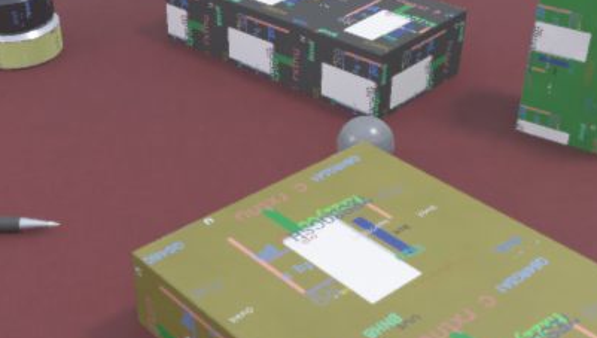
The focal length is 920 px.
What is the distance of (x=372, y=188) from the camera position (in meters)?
0.59

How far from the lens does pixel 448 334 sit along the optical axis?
1.557 feet

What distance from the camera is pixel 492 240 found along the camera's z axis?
544 mm

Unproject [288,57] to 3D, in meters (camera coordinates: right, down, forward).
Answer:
(-0.010, -0.097, 0.808)

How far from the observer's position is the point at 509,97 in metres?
0.81

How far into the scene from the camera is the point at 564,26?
70.2 cm

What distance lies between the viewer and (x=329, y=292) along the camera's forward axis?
50.0cm

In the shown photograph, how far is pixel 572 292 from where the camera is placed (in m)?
0.51

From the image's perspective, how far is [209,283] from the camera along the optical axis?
1.654ft

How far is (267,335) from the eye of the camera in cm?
47.0
